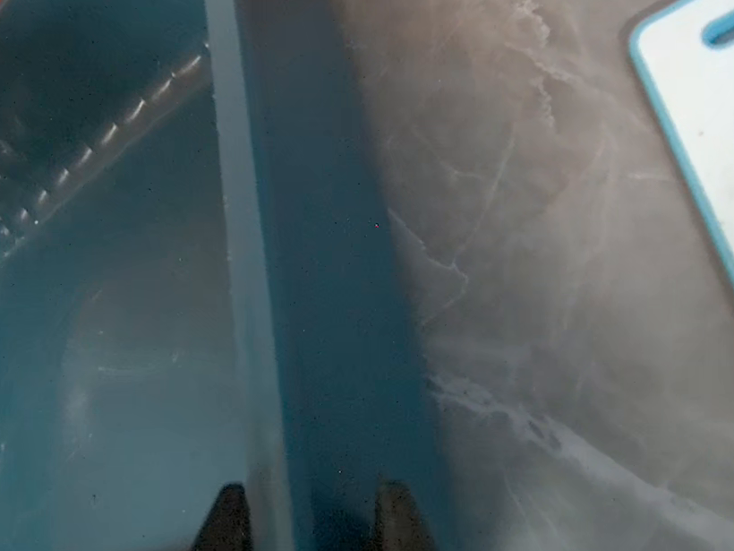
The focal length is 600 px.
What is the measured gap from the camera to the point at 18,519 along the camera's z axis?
0.271 metres

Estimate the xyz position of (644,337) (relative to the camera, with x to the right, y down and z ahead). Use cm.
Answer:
(5.5, 1.0, 13.0)

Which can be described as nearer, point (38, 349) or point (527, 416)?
point (527, 416)

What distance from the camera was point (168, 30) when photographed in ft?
0.672

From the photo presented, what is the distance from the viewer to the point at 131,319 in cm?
23.9

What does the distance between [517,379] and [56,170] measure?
0.228 m

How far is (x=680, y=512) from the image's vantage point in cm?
12.3

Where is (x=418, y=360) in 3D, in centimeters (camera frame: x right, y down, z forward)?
(1.2, 1.8, 15.7)

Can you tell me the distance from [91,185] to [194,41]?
9.5 cm

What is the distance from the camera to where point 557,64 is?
5.88 inches

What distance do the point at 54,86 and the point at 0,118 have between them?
0.107ft

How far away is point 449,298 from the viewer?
0.158 metres

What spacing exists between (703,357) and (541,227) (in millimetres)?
40

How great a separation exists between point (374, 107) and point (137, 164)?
4.66 inches

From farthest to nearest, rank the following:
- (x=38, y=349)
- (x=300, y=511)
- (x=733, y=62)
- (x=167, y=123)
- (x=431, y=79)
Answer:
(x=38, y=349) > (x=167, y=123) > (x=431, y=79) > (x=733, y=62) > (x=300, y=511)

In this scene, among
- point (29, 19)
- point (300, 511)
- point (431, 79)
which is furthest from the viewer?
point (29, 19)

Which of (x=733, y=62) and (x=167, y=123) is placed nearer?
(x=733, y=62)

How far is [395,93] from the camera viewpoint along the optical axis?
0.180 metres

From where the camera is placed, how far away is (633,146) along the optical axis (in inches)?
5.35

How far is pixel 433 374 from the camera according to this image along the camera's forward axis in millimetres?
158

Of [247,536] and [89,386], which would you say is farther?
[89,386]

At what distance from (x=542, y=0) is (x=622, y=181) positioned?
0.052 m

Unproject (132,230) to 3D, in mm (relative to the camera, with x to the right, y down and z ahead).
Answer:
(-99, -18, 245)
